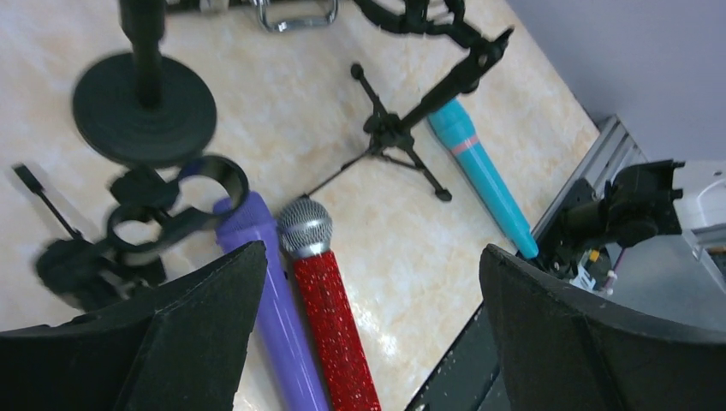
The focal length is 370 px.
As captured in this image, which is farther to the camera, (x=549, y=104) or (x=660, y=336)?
(x=549, y=104)

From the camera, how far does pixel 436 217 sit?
445 mm

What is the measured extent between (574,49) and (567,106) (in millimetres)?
135

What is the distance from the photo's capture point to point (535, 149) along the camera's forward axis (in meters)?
0.57

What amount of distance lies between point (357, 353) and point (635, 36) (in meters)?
0.69

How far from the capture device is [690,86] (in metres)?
0.61

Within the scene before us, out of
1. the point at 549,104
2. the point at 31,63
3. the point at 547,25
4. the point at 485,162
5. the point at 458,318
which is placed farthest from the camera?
the point at 547,25

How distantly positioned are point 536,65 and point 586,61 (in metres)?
0.13

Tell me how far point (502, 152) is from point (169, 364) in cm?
52.1

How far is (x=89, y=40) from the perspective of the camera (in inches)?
12.66

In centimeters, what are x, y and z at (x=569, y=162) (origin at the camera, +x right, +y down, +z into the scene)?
(32.9, -7.1, 60.2)

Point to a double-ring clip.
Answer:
(171,200)

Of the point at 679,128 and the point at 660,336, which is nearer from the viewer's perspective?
the point at 660,336

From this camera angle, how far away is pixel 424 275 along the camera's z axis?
1.360 ft

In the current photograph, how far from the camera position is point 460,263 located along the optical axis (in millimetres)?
442

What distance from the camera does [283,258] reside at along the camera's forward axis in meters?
0.35

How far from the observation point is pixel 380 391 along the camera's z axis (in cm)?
35.6

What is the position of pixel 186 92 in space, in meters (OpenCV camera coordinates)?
(-0.166, -0.103, 0.333)
